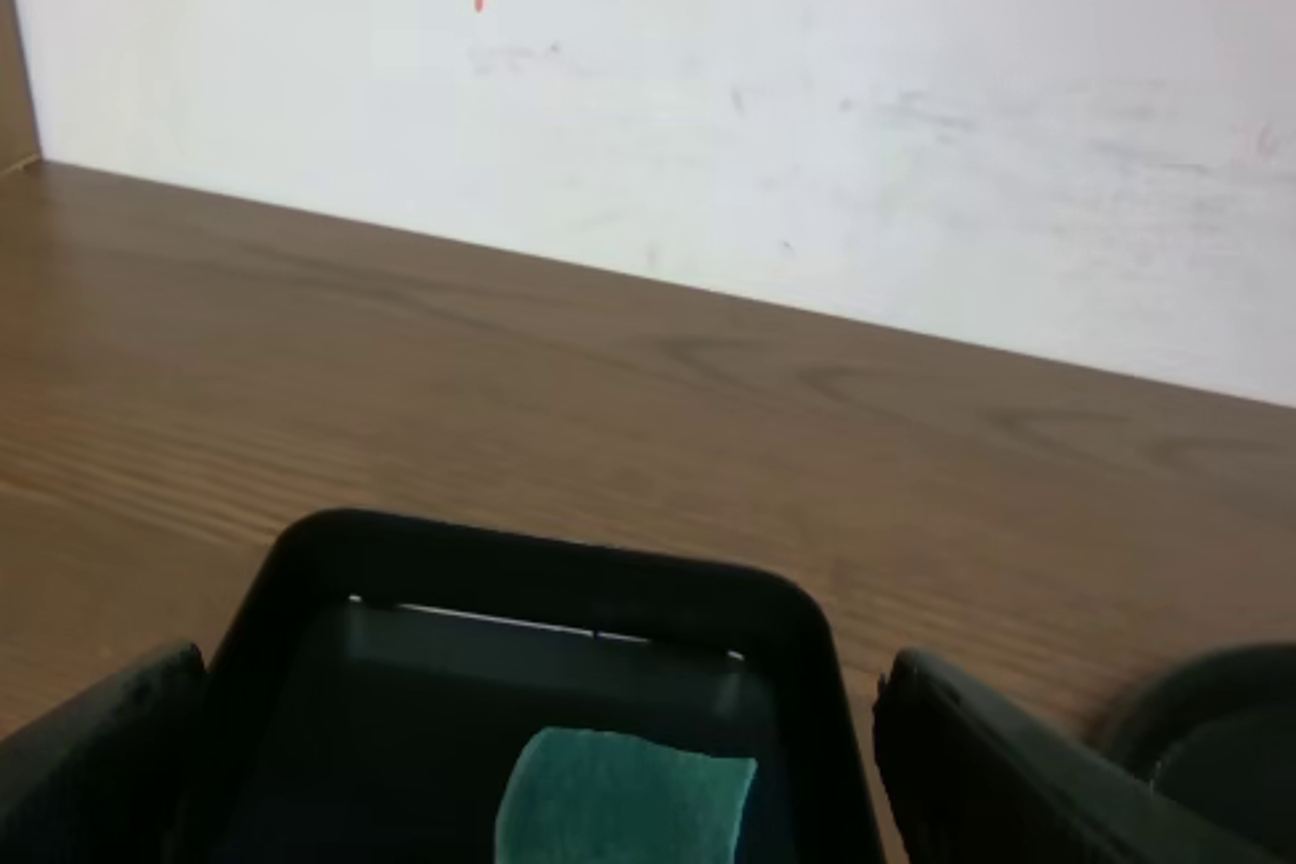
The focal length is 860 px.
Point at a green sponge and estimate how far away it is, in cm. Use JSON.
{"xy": [621, 799], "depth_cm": 23.3}
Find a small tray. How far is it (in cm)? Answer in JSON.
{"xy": [430, 637], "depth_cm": 31.0}
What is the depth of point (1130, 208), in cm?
52.6
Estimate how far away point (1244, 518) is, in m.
0.445
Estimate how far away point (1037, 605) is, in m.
0.369
